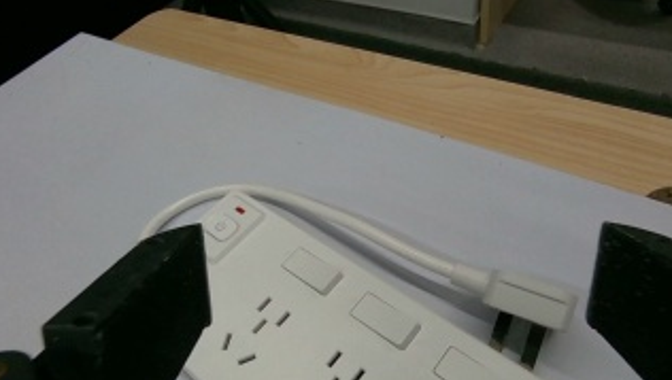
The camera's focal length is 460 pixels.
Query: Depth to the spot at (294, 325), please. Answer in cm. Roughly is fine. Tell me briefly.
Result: Roughly 20 cm from the viewpoint.
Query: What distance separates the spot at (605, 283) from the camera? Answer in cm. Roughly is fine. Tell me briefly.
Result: Maybe 9 cm.
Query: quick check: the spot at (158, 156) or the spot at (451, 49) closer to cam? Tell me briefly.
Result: The spot at (158, 156), I think.
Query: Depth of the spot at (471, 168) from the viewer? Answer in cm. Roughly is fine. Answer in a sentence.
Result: It's about 28 cm away.
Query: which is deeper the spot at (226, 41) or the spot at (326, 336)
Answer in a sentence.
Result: I think the spot at (226, 41).
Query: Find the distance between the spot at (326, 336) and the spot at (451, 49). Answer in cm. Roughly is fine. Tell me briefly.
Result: Somewhere around 141 cm.
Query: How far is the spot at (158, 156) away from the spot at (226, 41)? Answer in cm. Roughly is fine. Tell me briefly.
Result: About 19 cm, straight-line.
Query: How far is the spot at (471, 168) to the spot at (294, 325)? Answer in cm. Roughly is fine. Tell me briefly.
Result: Around 15 cm.
